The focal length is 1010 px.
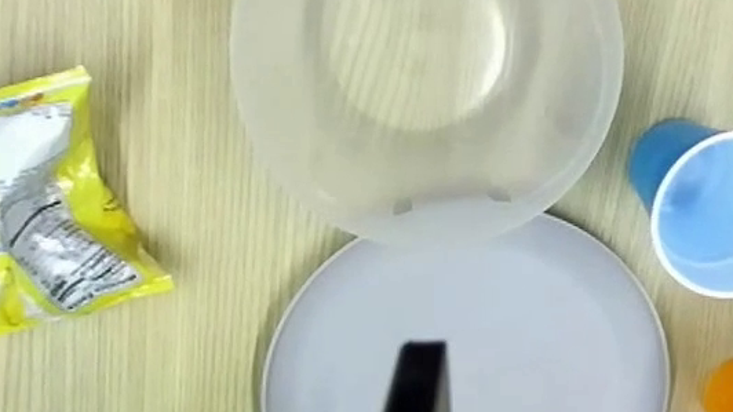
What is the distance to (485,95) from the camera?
1.997 ft

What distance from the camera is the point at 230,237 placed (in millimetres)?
630

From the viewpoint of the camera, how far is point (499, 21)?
23.52 inches

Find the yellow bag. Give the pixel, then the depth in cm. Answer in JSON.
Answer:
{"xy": [18, 204], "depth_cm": 56.9}

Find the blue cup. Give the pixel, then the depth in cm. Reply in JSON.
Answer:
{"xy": [730, 212], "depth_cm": 57.8}

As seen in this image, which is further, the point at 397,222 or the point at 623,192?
the point at 623,192

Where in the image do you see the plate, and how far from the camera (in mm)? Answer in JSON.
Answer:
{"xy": [538, 371], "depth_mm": 656}

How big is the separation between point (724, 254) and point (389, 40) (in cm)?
23.2

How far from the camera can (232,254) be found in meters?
0.633

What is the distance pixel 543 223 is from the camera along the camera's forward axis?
627 millimetres

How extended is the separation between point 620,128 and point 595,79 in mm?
40

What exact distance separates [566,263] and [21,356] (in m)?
0.338

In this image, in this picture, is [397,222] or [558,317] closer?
[397,222]

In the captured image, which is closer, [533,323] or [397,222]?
[397,222]

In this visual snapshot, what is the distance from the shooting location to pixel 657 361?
2.147 ft

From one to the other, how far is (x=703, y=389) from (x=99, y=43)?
43.9 centimetres

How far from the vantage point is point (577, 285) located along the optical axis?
641mm

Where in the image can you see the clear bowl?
(427, 54)

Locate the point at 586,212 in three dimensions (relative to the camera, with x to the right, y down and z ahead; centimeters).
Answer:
(14.1, 0.4, 63.6)

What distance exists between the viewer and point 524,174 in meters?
0.596

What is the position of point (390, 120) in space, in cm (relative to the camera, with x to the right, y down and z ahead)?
(1.6, -5.1, 61.5)
